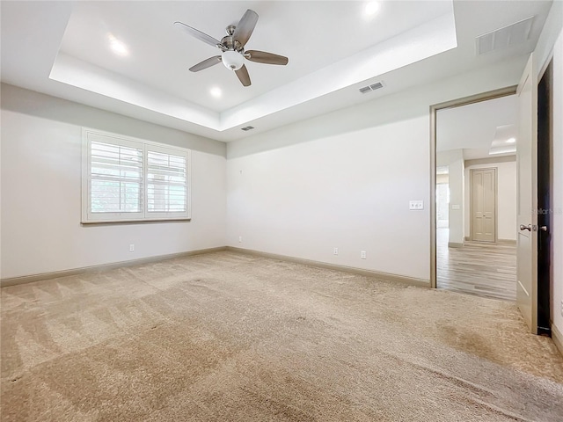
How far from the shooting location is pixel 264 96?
432cm

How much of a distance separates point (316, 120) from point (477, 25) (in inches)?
100

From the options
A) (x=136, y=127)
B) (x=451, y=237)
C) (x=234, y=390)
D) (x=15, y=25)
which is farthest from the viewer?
(x=451, y=237)

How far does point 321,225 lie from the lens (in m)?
4.33

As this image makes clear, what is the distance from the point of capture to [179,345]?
1.84m

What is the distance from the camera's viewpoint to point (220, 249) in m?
6.02

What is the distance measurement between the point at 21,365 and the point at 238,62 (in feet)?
10.5

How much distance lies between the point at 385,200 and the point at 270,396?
10.1 ft

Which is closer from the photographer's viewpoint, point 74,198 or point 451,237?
point 74,198

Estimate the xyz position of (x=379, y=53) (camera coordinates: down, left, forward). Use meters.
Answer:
(-2.02, -1.25, 2.95)

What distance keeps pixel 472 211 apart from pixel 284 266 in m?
7.60

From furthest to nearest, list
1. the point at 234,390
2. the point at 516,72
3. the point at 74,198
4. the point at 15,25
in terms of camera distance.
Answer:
the point at 74,198
the point at 516,72
the point at 15,25
the point at 234,390

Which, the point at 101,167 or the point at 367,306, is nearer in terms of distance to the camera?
the point at 367,306

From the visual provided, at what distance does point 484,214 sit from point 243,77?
899 centimetres

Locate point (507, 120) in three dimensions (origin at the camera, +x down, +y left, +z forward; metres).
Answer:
(-1.85, -4.60, 4.70)

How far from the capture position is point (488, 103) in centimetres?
396

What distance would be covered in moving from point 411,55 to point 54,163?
529 cm

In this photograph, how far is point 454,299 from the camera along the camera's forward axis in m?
2.77

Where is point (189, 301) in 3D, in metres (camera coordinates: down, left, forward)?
(1.06, 1.07, 2.70)

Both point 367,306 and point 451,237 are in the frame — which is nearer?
point 367,306

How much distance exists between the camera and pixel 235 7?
2.42 meters

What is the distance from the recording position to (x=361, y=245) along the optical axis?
3.81 meters

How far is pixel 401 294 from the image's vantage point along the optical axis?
2.91m
